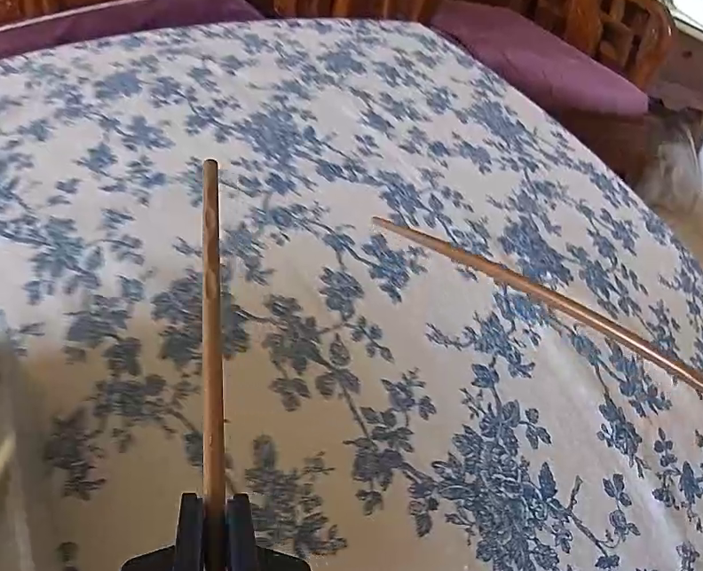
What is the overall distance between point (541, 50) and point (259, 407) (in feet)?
3.62

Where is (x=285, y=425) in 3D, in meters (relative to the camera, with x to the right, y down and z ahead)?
(-0.029, 0.062, 0.238)

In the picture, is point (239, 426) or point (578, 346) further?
point (578, 346)

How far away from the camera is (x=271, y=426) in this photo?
0.24 meters

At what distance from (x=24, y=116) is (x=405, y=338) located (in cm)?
37.6

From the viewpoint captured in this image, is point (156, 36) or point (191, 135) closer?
point (191, 135)

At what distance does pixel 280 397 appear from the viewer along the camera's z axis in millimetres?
247

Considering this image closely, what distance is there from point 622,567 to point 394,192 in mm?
276

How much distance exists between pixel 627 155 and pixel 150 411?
125.1cm

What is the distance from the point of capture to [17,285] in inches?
10.47

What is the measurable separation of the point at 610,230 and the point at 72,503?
0.42 meters

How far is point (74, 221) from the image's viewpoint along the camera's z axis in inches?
12.07

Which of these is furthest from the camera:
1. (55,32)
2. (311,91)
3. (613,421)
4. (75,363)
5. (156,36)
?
(55,32)

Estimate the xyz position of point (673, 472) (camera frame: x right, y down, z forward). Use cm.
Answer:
(19.2, 9.3, 26.2)

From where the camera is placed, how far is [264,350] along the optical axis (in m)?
0.27

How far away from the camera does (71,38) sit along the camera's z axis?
82.9cm

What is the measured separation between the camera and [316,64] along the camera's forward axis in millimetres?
538

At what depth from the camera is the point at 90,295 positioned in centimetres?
27.0

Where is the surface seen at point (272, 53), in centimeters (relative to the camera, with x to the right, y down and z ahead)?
(-7.1, -25.0, 54.6)

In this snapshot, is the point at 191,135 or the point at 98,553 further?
the point at 191,135

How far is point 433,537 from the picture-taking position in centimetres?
21.3

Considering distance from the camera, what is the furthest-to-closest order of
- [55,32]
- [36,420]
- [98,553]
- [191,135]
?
[55,32] > [191,135] > [36,420] > [98,553]

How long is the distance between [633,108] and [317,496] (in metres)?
1.15
